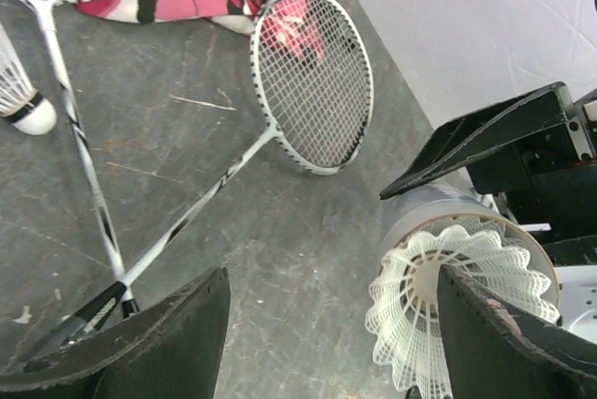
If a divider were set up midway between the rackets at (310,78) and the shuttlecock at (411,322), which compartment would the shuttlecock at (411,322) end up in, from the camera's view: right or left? right
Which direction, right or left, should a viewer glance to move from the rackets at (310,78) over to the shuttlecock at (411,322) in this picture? right
